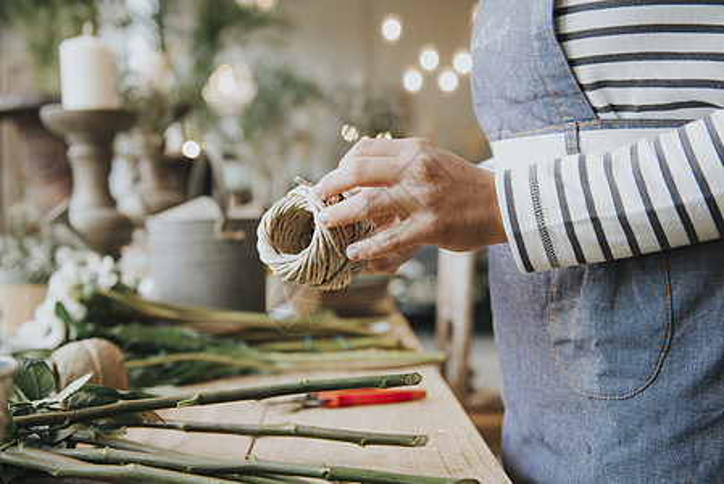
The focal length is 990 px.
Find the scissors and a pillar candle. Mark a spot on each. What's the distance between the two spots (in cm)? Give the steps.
Scissors: at (360, 397), depth ≈ 110.1 cm
Pillar candle: at (87, 73), depth ≈ 162.4 cm
Gap in the image plane ≈ 63.5 cm
Depth gap = 162.4 − 110.1 = 52.3 cm
Straight-line distance = √(gap in the image plane² + depth gap²) = √(63.5² + 52.3²) = 82.3 cm
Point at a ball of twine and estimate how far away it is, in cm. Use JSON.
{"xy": [308, 242], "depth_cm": 91.8}
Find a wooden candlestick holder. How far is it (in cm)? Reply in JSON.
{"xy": [92, 173], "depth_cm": 164.7}
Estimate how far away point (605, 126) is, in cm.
95.8
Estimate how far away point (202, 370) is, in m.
1.210
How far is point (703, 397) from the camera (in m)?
0.930
